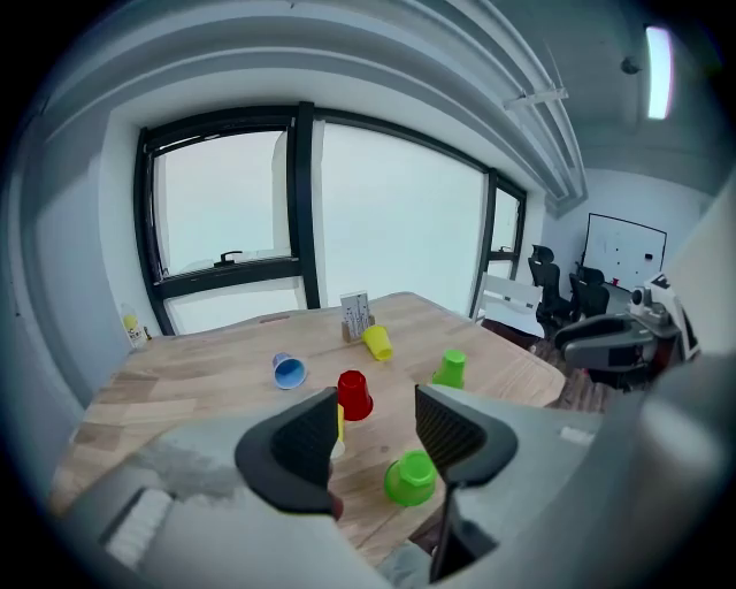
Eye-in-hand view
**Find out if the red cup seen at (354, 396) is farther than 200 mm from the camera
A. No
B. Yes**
B.

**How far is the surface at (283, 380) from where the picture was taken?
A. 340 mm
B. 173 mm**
A.

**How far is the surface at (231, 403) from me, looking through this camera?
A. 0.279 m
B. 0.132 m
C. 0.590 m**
A.

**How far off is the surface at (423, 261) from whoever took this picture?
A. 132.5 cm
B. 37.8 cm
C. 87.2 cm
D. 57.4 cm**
A.

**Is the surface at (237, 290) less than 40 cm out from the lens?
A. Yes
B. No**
B.

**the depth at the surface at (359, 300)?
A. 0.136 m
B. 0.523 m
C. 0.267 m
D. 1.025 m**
B.

